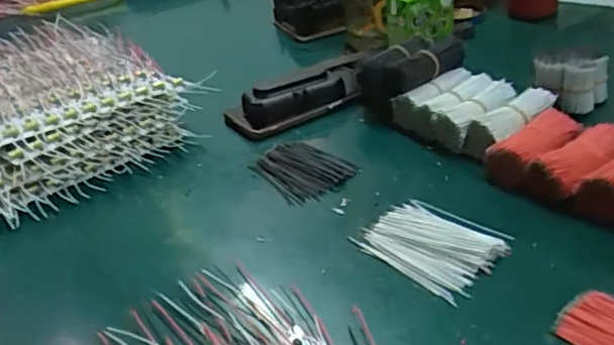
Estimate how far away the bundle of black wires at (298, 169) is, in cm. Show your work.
Edges: (280, 143), (332, 192)
True size ≈ 6.3 cm
Size in the image = √((332 − 280)² + (192 − 143)²) = 71 px
Focal length ≈ 560 px
Depth = focal length × true size ÷ size in the image = 560 × 6.3 ÷ 71 = 49.7 cm
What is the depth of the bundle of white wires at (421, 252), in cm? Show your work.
Edges: (348, 238), (514, 239)
True size ≈ 11.5 cm
Size in the image = √((514 − 348)² + (239 − 238)²) = 166 px
Depth = focal length × true size ÷ size in the image = 560 × 11.5 ÷ 166 = 38.8 cm
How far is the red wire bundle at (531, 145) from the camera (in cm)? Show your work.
Edges: (489, 182), (567, 114)
True size ≈ 8.2 cm
Size in the image = √((567 − 489)² + (182 − 114)²) = 103 px
Depth = focal length × true size ÷ size in the image = 560 × 8.2 ÷ 103 = 44.6 cm
